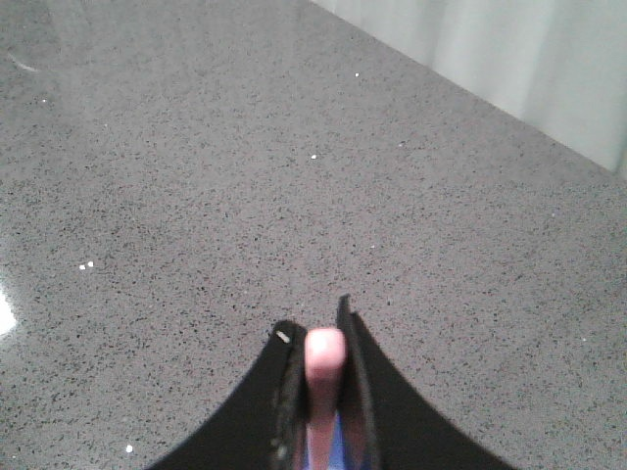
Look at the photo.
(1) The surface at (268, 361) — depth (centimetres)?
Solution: 9
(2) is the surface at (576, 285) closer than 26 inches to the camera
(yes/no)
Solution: Yes.
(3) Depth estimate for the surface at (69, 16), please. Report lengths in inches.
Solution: 27
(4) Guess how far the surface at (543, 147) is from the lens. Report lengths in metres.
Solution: 0.53
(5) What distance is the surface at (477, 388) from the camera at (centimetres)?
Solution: 35
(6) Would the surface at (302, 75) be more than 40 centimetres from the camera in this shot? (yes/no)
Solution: Yes.
